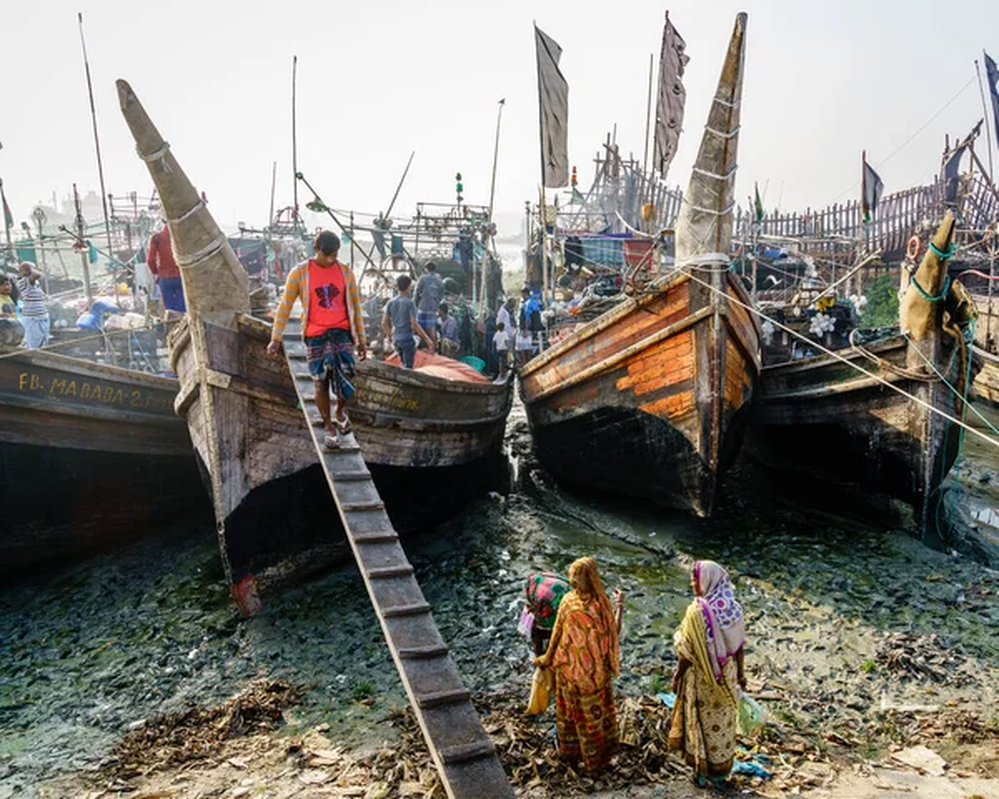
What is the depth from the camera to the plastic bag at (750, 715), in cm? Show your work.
Edge pixels: (747, 694), (745, 738)
Actual size across the view ≈ 25.7 cm
Size in the image = √((747 − 745)² + (738 − 694)²) = 44 px
Focal length ≈ 710 px
Distance = focal length × actual size / size in the image = 710 × 25.7 / 44 = 414.7 cm
